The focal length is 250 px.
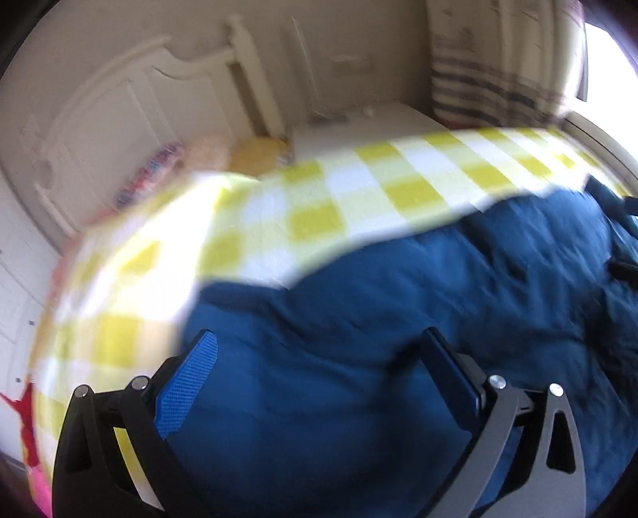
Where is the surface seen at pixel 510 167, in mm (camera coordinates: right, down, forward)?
(269, -133, 245)

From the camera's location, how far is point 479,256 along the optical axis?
139 millimetres

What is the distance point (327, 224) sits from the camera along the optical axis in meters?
0.248

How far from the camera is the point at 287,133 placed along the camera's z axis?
0.889 m

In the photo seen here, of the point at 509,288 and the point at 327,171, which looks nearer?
the point at 509,288

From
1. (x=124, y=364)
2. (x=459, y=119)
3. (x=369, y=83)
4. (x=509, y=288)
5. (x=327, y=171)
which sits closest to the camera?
(x=509, y=288)

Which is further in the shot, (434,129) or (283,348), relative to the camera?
(434,129)

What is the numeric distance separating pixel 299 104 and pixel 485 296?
0.982 metres

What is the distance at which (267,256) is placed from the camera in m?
0.239

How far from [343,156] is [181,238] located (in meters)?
0.244

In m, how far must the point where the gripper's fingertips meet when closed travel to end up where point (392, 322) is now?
0.042

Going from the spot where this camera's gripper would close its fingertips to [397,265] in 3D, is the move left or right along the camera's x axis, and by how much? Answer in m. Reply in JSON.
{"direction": "right", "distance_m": 0.049}

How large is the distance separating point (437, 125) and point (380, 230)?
715mm

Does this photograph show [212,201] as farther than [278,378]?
Yes

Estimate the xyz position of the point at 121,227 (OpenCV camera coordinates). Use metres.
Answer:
(-0.284, -0.052, 0.272)

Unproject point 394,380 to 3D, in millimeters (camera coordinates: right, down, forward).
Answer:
(42, 63, 117)

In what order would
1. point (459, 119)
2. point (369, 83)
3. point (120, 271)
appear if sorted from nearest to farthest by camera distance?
1. point (120, 271)
2. point (459, 119)
3. point (369, 83)

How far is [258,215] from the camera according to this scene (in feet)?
0.939

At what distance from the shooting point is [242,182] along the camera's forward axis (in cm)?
34.8

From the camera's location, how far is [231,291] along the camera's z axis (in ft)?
0.551

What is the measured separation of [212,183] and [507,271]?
1.183 ft

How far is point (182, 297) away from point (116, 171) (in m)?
1.105

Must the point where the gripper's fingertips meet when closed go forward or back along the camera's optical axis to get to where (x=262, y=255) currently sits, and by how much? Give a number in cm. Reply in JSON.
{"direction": "forward", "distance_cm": 11.2}

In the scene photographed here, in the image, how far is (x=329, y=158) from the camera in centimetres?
33.6

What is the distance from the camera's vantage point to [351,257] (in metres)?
0.156

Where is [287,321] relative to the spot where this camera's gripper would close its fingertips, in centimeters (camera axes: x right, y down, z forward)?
(-1.8, 0.1, 1.7)

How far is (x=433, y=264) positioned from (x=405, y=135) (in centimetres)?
67.8
